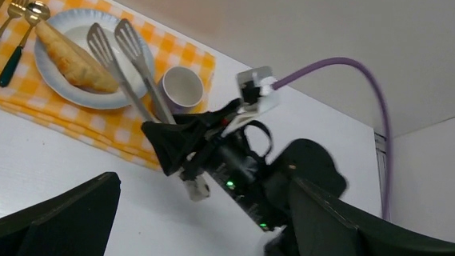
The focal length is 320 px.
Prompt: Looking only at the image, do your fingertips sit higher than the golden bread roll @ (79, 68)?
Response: No

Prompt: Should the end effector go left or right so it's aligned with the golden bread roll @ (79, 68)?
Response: Left

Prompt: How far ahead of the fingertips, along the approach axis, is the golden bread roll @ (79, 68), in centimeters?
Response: 33.5cm

